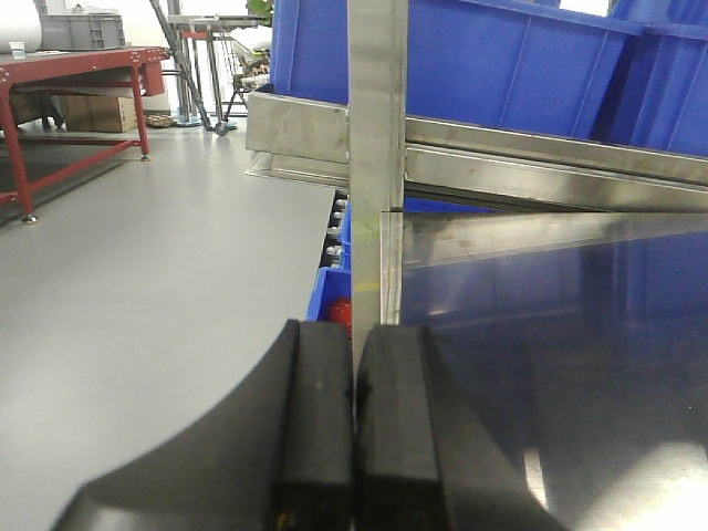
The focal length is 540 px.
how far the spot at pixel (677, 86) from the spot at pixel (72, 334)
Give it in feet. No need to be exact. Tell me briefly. roughly 5 ft
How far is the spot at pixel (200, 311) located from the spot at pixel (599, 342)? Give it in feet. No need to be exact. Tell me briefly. Roughly 5 ft.
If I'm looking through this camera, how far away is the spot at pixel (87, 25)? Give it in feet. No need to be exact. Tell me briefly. Close to 10 ft.
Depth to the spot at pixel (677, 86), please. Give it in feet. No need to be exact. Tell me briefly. I'd say 2 ft.
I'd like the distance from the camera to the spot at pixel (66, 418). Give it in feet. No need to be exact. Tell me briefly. Somewhere near 4 ft.
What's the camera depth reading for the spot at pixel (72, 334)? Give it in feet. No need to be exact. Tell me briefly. The depth is 5 ft.
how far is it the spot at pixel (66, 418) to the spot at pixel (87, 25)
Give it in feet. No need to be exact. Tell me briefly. Approximately 8 ft.
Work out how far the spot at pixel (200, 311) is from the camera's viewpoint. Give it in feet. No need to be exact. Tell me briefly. Roughly 6 ft from the viewpoint.
